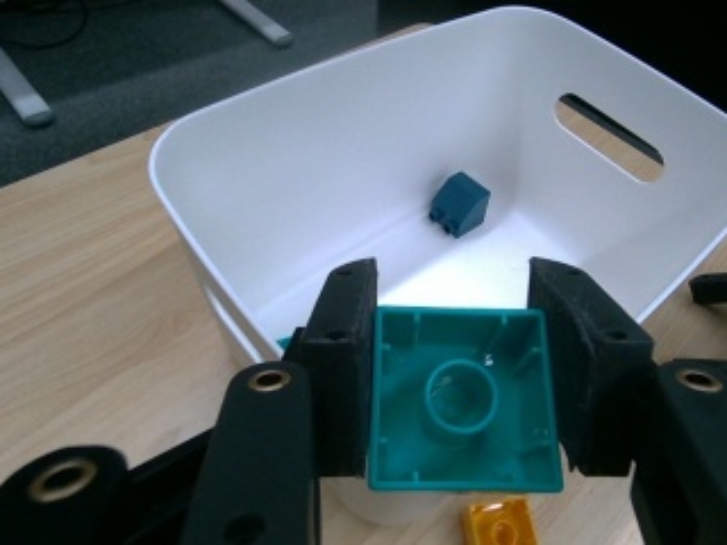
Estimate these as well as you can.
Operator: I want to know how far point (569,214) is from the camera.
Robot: 13.7 in.
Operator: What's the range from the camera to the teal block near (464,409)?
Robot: 3.4 in.
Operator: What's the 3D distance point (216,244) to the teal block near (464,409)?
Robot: 8.1 in.
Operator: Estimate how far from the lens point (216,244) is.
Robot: 10.4 in.
